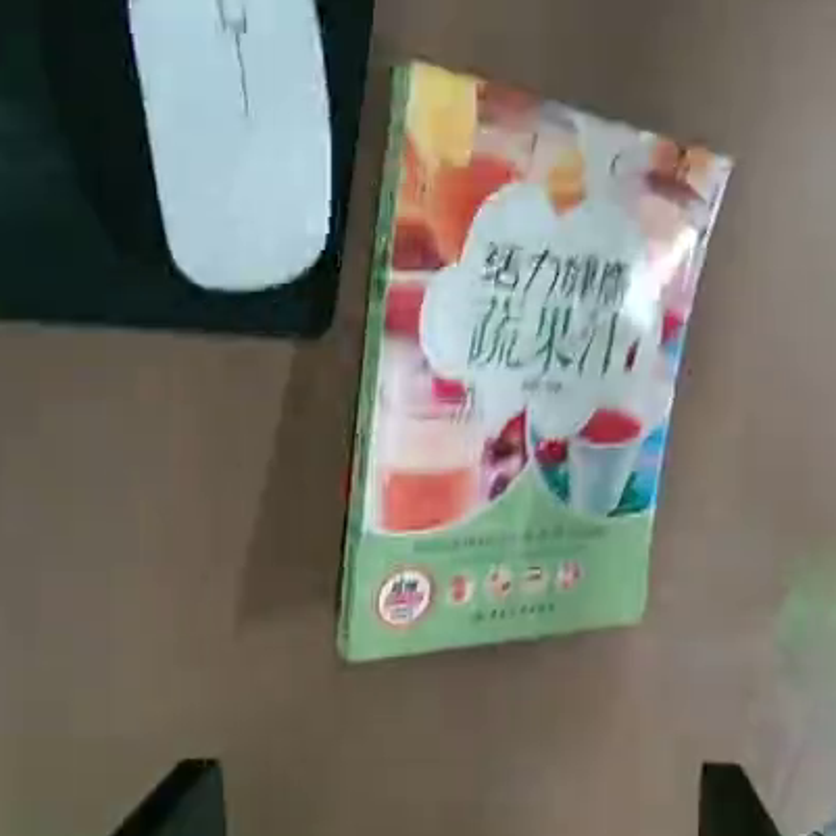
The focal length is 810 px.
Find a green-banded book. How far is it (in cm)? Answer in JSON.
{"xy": [518, 376], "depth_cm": 36.4}
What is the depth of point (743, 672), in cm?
63.3
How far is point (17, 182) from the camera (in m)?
0.241
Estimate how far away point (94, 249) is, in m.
0.259
